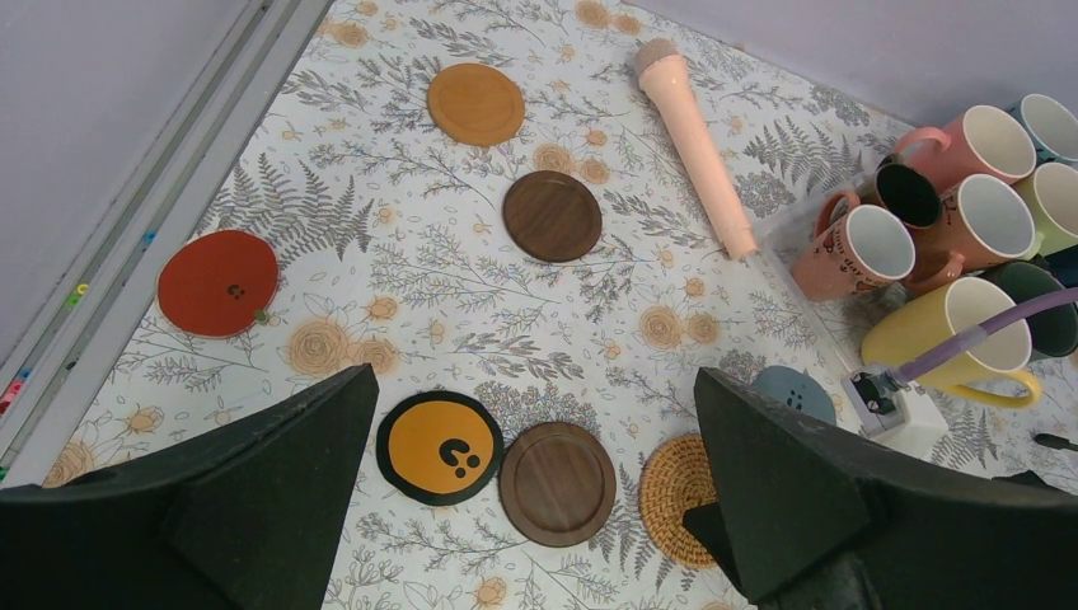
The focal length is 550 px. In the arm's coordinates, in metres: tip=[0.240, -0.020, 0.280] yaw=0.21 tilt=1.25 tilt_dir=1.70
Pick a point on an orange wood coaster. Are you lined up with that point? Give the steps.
Orange wood coaster: pixel (473, 95)
Spot straight below the gripper: (449, 468)
Error right in the picture ≈ 0.001 m
Error up in the picture ≈ 0.335 m
Picture right, in the arm's axes = (cos(yaw), sin(yaw)) = (cos(0.21), sin(0.21)) = (0.978, 0.208)
Picture up, in the arm's axes = (-sin(yaw), cos(yaw)) = (-0.208, 0.978)
Move = error right · picture right + error up · picture up = 0.001 · (0.978, 0.208) + 0.335 · (-0.208, 0.978) = (-0.069, 0.328) m
New position = tip + move = (0.240, -0.020) + (-0.069, 0.328) = (0.171, 0.308) m
Distance to move = √((-0.069)² + 0.328²) = 0.335 m
Lined up (within 0.02 m)? 0.335 ≥ 0.02, so no
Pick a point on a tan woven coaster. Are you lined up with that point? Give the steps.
Tan woven coaster: pixel (675, 482)
Spot straight below the gripper: (449, 468)
Error right in the picture ≈ 0.176 m
Error up in the picture ≈ -0.007 m
Picture right, in the arm's axes = (cos(yaw), sin(yaw)) = (cos(0.21), sin(0.21)) = (0.978, 0.208)
Picture up, in the arm's axes = (-sin(yaw), cos(yaw)) = (-0.208, 0.978)
Move = error right · picture right + error up · picture up = 0.176 · (0.978, 0.208) + (-0.007) · (-0.208, 0.978) = (0.174, 0.030) m
New position = tip + move = (0.240, -0.020) + (0.174, 0.030) = (0.414, 0.010) m
Distance to move = √(0.174² + 0.030²) = 0.177 m
Lined up (within 0.02 m)? 0.177 ≥ 0.02, so no
